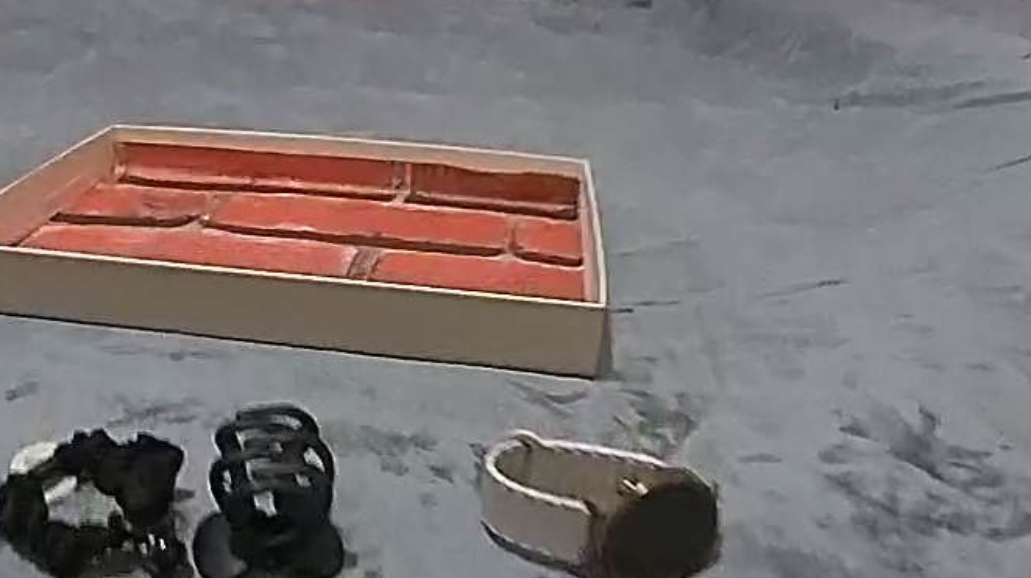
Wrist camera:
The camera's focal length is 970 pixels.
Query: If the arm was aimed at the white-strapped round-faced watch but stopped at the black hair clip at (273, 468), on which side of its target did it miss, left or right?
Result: left
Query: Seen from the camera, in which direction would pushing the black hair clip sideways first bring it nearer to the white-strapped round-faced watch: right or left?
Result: right
